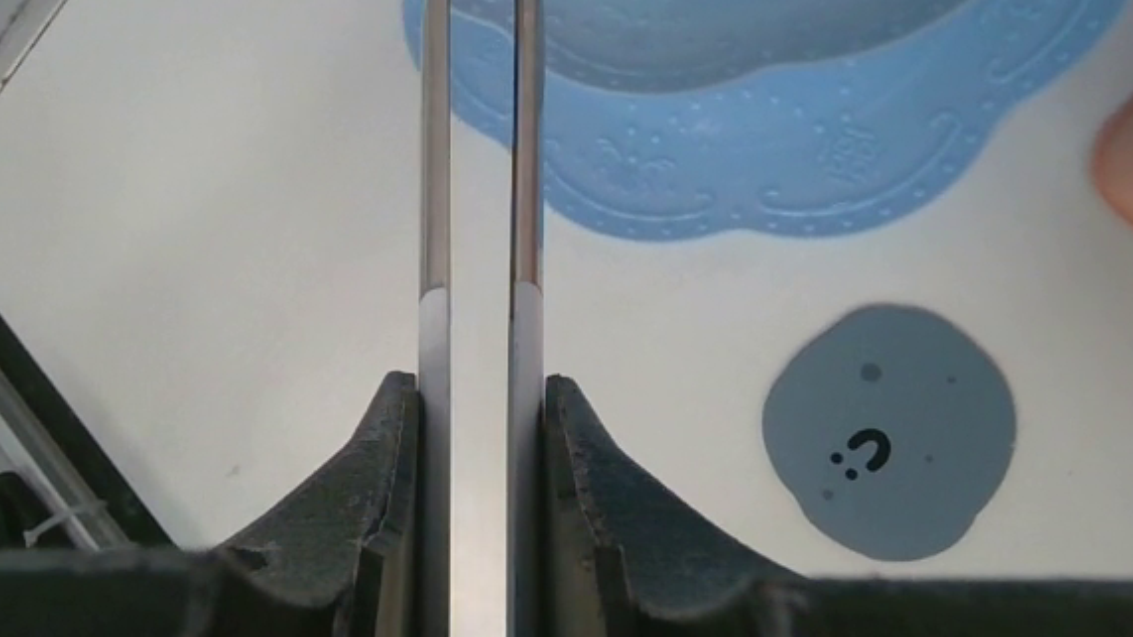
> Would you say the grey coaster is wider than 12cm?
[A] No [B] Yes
[A] No
